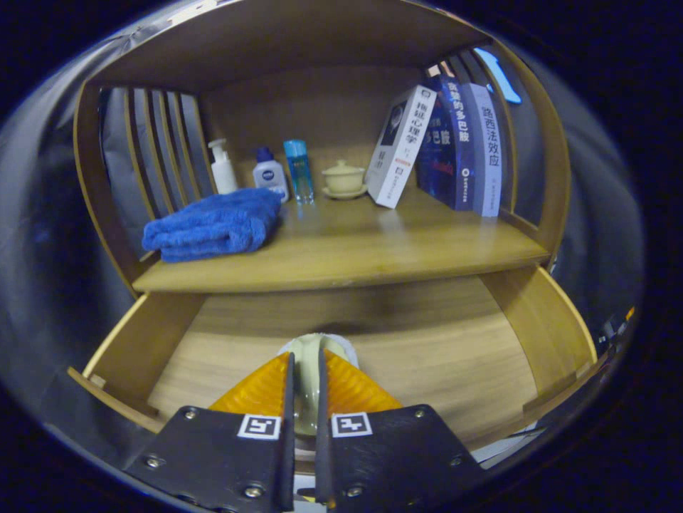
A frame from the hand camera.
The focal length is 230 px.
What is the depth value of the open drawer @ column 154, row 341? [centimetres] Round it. 21 centimetres.
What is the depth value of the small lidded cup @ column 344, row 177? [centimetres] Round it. 39 centimetres.
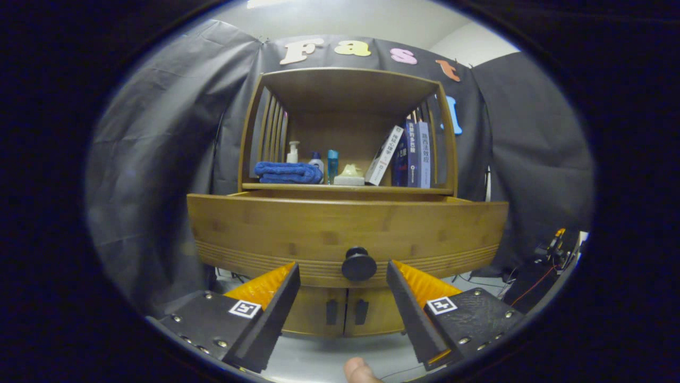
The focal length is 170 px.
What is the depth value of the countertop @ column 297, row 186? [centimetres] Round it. 37 centimetres.
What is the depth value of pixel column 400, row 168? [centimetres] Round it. 60 centimetres.
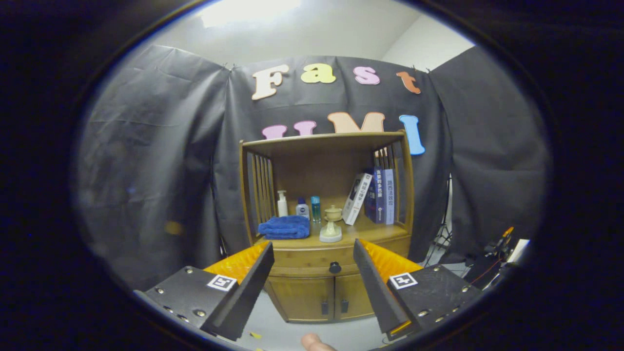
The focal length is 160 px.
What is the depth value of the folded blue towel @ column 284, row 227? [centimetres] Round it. 52 centimetres.
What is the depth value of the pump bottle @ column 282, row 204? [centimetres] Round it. 74 centimetres.
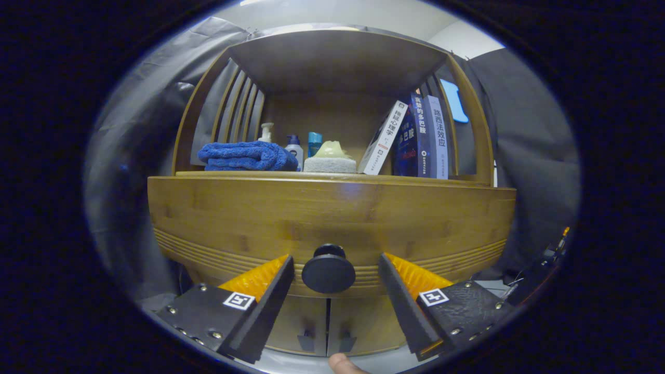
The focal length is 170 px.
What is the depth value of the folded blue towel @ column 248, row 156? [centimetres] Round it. 24 centimetres.
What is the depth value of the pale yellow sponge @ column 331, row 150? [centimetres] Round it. 22 centimetres.
